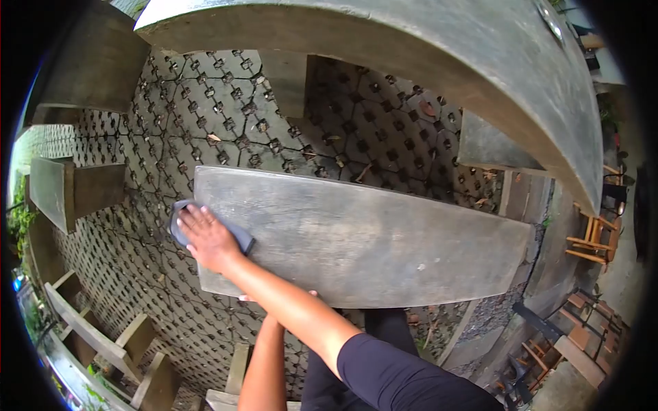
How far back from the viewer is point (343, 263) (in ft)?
1.537

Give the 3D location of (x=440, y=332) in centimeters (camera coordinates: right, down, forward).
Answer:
(85.6, 90.4, 125.8)

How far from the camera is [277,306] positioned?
31.7 cm

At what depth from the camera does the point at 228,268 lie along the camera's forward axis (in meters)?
0.361

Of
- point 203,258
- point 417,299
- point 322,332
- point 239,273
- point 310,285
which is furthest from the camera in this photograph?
point 417,299

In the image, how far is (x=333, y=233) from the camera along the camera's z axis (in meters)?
0.446

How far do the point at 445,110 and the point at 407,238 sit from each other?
2.689 ft

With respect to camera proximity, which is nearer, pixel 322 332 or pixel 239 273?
pixel 322 332

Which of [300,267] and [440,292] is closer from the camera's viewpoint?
[300,267]

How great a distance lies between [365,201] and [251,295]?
0.289 meters

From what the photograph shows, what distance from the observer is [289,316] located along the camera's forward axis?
0.306 meters

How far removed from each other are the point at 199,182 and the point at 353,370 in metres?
0.437

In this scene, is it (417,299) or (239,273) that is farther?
(417,299)

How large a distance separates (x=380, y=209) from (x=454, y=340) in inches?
64.25

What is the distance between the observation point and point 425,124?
0.882m

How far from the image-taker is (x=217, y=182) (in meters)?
0.385

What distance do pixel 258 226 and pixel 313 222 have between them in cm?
11.4

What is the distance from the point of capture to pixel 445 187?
97.0cm

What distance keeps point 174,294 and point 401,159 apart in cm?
142.1

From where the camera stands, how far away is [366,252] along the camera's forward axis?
1.542ft

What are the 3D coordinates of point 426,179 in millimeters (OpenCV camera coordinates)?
(484, -171, 957)

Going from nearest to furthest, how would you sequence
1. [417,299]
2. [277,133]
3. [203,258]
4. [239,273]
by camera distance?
[239,273], [203,258], [417,299], [277,133]

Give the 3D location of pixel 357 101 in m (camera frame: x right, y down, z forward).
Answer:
(0.127, -0.506, 0.843)
